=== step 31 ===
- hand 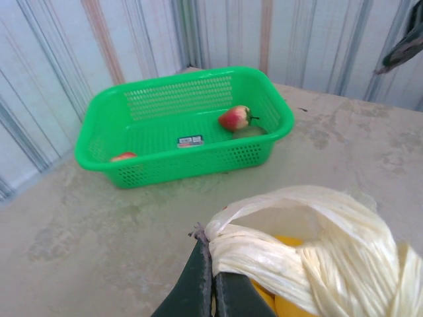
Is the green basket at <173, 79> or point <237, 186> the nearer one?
point <237, 186>
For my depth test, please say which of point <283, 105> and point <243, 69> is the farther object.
point <243, 69>
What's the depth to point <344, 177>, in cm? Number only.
45.5
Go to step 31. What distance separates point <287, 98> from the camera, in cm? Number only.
65.5
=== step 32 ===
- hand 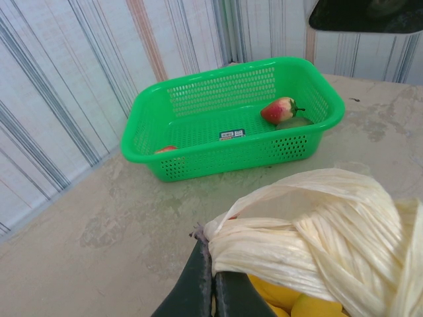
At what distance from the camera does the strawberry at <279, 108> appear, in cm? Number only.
50.6
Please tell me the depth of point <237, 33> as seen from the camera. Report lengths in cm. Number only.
81.3
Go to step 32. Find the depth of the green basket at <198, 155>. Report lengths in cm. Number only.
41.7
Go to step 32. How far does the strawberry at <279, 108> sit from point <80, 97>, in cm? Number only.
41.2
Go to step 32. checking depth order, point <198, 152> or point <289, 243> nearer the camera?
point <289, 243>
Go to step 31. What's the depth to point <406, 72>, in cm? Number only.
59.2
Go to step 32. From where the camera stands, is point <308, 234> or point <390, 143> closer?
point <308, 234>
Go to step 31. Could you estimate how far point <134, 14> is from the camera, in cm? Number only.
65.1
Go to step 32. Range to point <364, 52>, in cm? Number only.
63.2
